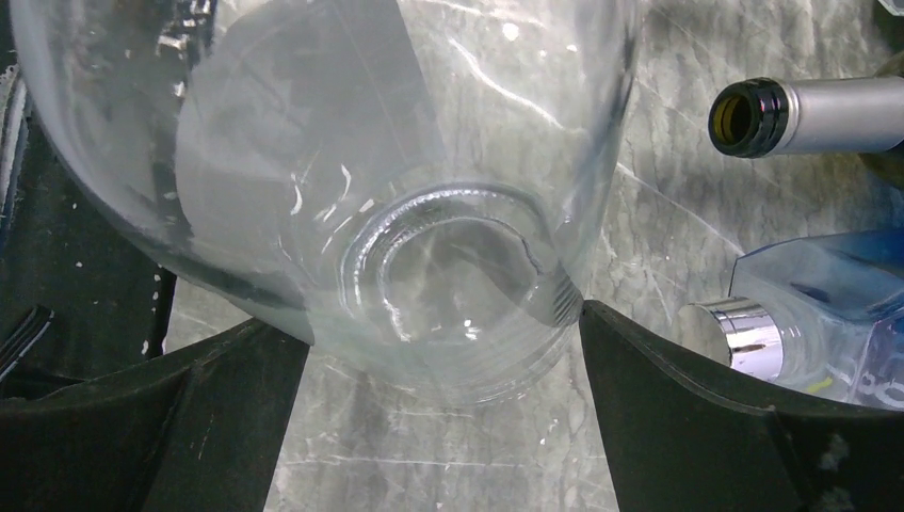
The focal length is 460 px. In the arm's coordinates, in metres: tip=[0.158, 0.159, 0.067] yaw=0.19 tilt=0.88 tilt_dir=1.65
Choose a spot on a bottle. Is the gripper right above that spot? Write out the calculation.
Bottle: pixel (805, 328)
Spot straight below the gripper: (429, 294)
Gap right in the image ≈ 0.128 m
Gap up in the image ≈ -0.007 m
Image right, in the arm's axes = (cos(yaw), sin(yaw)) = (cos(0.19), sin(0.19)) = (0.982, 0.189)
Image up, in the arm's axes = (-sin(yaw), cos(yaw)) = (-0.189, 0.982)
Move = gap right × image right + gap up × image up = 0.128 × (0.982, 0.189) + (-0.007) × (-0.189, 0.982) = (0.127, 0.017) m
New position = tip + move = (0.158, 0.159) + (0.127, 0.017) = (0.285, 0.176) m
Distance to move = √(0.127² + 0.017²) = 0.128 m
Lined up (within 0.02 m)? 0.128 ≥ 0.02, so no
